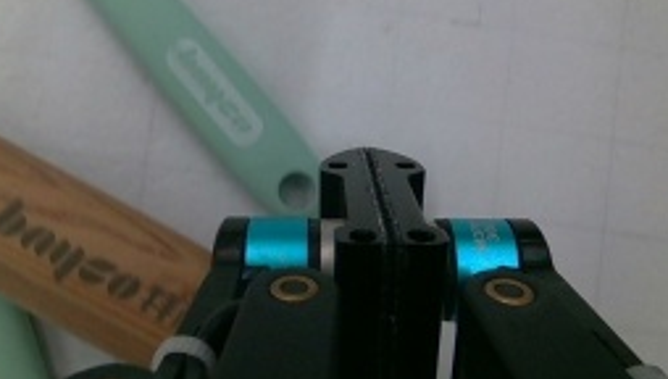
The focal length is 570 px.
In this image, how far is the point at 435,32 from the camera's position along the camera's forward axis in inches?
4.69

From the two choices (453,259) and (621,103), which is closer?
(453,259)

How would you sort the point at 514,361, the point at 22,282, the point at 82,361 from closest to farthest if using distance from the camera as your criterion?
the point at 514,361
the point at 22,282
the point at 82,361

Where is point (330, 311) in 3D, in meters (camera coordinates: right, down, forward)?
(-0.001, 0.014, 0.064)

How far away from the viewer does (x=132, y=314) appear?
0.093 metres

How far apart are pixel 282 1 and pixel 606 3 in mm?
69

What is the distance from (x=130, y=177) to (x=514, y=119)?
8.0 centimetres

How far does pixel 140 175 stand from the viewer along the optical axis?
0.115 meters

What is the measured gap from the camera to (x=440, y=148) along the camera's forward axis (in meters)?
0.119

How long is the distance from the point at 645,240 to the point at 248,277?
0.293 ft

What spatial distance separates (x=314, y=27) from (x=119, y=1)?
1.55 inches

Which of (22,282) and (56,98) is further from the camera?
(56,98)

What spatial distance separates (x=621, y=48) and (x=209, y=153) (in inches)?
3.52

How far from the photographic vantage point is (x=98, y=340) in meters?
0.095

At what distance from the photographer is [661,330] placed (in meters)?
0.122

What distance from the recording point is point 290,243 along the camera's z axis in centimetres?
7.6

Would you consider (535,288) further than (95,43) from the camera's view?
No

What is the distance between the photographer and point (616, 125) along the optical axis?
4.79 inches

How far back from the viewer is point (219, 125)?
0.111 meters

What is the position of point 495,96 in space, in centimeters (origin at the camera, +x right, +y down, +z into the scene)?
(3.4, -2.0, 12.0)

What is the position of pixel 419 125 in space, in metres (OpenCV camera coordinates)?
(0.018, -0.013, 0.119)

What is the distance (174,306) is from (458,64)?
7.4cm

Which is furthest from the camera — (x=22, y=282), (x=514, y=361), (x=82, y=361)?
(x=82, y=361)
